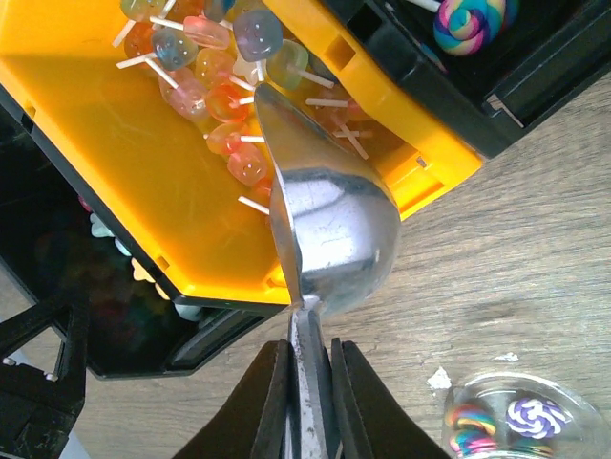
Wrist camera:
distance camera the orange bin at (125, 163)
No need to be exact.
Approximately 17cm.
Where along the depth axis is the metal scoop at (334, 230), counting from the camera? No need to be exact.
Somewhere near 10cm.
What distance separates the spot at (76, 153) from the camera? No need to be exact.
16cm.
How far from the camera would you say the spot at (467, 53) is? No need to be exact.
I'd say 14cm.
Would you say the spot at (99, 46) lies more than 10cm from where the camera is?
yes
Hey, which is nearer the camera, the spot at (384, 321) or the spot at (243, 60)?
the spot at (243, 60)
